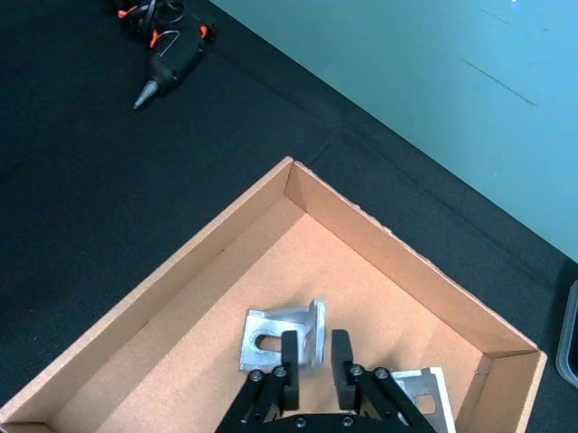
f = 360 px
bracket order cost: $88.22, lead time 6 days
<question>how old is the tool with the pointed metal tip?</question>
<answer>Can't tell from a photo</answer>
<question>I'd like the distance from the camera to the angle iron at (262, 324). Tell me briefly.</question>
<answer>Somewhere near 214 millimeters.</answer>
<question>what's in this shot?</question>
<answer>A black gripper reaching over an open cardboard box with metal brackets in it, on a dark cloth next to a light blue surface, with a black and orange tool at the top left.</answer>
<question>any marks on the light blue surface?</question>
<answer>Yes, a few thin dark scratches</answer>
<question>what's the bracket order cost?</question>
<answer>The bracket order cost is $88.22.</answer>
